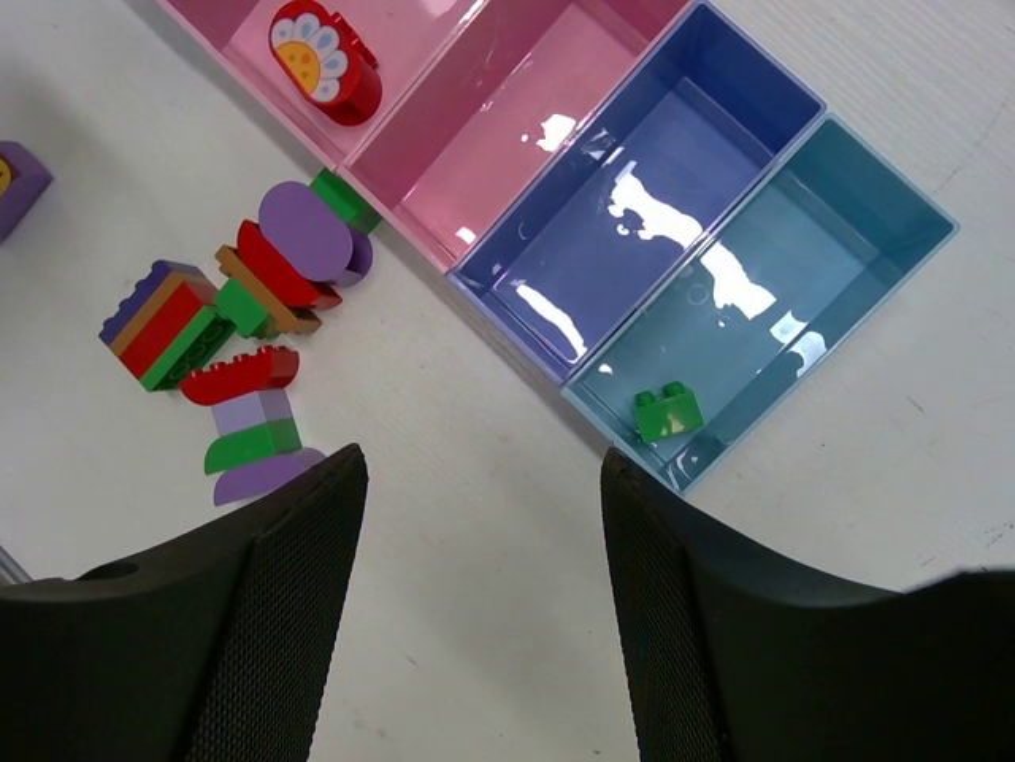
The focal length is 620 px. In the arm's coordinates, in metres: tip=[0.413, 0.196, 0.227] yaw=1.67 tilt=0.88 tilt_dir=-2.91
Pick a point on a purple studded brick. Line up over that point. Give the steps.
Purple studded brick: pixel (256, 408)
Spot straight below the gripper: (556, 413)
Error right in the image ~ -0.170 m
Error up in the image ~ 0.001 m
Image right, in the arm's axes = (cos(yaw), sin(yaw)) = (cos(1.67), sin(1.67)) = (-0.099, 0.995)
Image up, in the arm's axes = (-sin(yaw), cos(yaw)) = (-0.995, -0.099)
Move = error right * image right + error up * image up = -0.170 * (-0.099, 0.995) + 0.001 * (-0.995, -0.099) = (0.016, -0.169) m
Target = tip + move = (0.413, 0.196) + (0.016, -0.169) = (0.429, 0.027) m
Length of the move = sqrt(0.016**2 + (-0.169)**2) = 0.170 m
Lined up before the move (within 0.02 m)? 0.170 >= 0.02, so no
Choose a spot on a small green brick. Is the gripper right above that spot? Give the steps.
Small green brick: pixel (276, 437)
Spot straight below the gripper: (556, 413)
Error right in the image ~ -0.160 m
Error up in the image ~ -0.015 m
Image right, in the arm's axes = (cos(yaw), sin(yaw)) = (cos(1.67), sin(1.67)) = (-0.099, 0.995)
Image up, in the arm's axes = (-sin(yaw), cos(yaw)) = (-0.995, -0.099)
Move = error right * image right + error up * image up = -0.160 * (-0.099, 0.995) + (-0.015) * (-0.995, -0.099) = (0.031, -0.158) m
Target = tip + move = (0.413, 0.196) + (0.031, -0.158) = (0.444, 0.038) m
Length of the move = sqrt(0.031**2 + (-0.158)**2) = 0.161 m
Lined up (within 0.02 m)? 0.161 >= 0.02, so no
